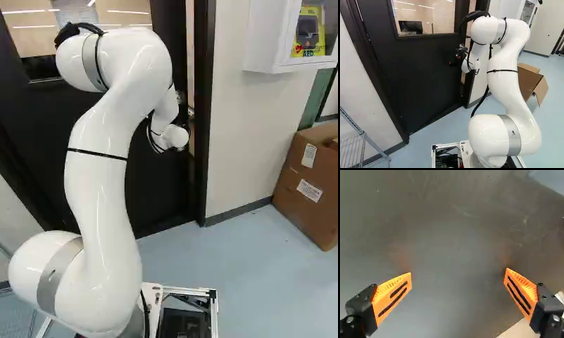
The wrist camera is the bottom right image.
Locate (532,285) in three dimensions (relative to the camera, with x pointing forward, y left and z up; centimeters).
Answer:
(14.1, -8.9, -3.5)

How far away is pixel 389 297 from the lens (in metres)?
0.141

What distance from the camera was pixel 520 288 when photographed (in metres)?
0.142

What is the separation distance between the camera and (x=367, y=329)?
0.101m

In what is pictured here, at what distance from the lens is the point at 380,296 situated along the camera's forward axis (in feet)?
0.417

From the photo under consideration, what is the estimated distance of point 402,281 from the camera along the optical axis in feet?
0.539

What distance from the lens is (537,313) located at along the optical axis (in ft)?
0.383

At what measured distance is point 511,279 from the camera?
0.164m

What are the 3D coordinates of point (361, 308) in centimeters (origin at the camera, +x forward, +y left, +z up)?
(10.7, 7.3, -4.4)

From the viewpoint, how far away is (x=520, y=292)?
5.68 inches

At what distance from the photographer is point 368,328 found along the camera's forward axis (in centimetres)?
10.1
